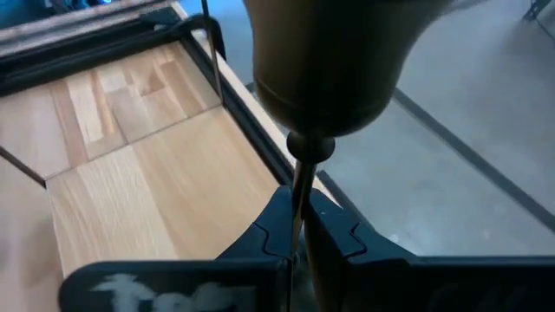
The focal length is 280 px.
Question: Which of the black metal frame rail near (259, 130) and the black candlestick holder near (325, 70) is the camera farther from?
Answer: the black metal frame rail

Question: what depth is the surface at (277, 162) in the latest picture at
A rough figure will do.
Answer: 32 centimeters

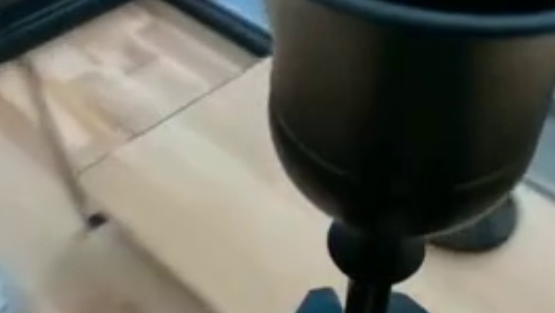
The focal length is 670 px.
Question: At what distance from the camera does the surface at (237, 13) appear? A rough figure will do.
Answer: 65 centimeters

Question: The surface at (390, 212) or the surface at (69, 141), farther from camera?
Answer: the surface at (69, 141)

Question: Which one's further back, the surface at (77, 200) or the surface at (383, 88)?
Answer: the surface at (77, 200)

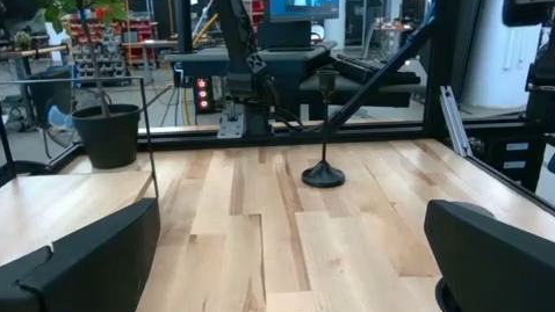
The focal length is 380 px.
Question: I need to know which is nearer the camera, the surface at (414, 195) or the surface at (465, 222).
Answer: the surface at (465, 222)

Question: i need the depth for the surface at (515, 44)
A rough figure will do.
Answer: 298 centimeters

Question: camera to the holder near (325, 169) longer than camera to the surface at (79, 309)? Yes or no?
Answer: yes

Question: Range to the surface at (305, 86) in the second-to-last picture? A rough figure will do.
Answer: 7 centimeters

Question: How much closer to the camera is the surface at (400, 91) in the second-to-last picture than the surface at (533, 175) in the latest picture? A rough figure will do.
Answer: 67 centimeters

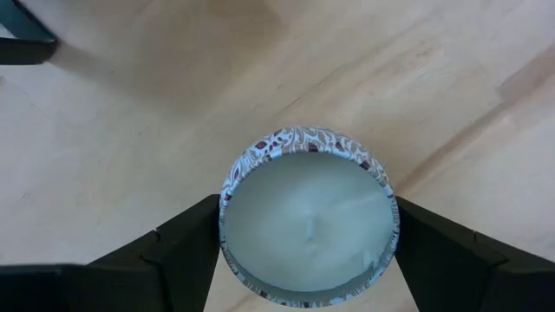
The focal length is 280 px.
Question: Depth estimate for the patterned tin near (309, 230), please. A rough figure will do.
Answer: 9 centimeters

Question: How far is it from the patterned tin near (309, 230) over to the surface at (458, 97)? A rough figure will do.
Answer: 8 centimeters

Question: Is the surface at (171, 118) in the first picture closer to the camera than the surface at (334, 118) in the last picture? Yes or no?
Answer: no

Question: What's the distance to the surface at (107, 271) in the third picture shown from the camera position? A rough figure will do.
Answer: 8 centimeters

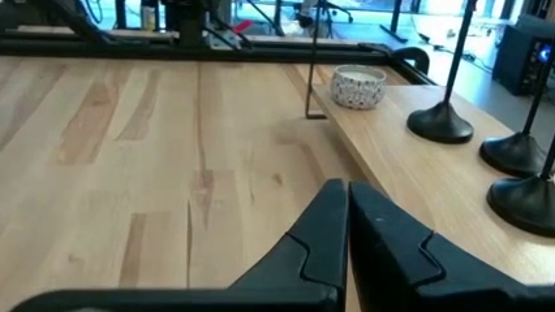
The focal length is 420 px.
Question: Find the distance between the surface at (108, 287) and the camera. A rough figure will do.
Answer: 29 centimeters

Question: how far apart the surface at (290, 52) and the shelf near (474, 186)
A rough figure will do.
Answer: 50 centimeters

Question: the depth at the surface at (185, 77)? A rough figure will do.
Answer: 65 centimeters

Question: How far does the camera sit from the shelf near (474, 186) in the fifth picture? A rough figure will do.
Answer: 34 centimeters

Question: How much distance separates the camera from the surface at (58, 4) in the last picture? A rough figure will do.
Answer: 66 centimeters

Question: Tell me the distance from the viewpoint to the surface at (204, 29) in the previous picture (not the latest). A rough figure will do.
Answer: 10 centimeters

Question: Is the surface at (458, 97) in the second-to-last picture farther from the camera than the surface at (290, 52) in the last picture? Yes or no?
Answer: no

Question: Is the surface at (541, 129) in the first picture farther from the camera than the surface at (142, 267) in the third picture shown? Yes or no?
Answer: yes

